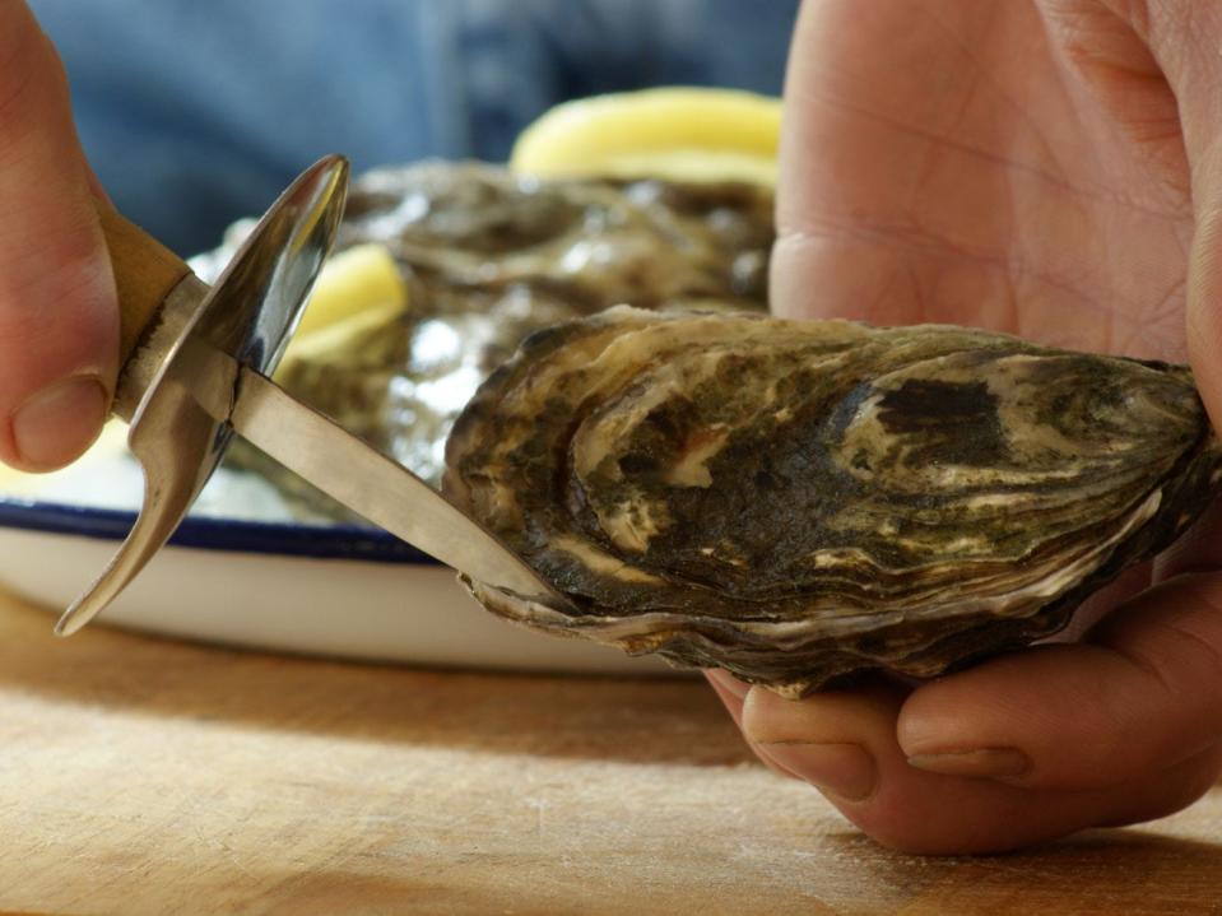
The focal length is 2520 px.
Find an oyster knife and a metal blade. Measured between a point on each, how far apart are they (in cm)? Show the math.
Oyster knife: at (236, 393), depth ≈ 31.5 cm
Metal blade: at (375, 487), depth ≈ 32.0 cm
Gap across the image ≈ 2.1 cm
Depth gap = 32.0 - 31.5 = 0.5 cm
Total distance = √(gap across the image² + depth gap²) = √(2.1² + 0.5²) = 2.2 cm
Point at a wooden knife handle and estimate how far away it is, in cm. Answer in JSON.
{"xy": [138, 274], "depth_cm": 32.5}
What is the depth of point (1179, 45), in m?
0.357
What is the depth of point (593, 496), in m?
0.347
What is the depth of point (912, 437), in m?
0.337
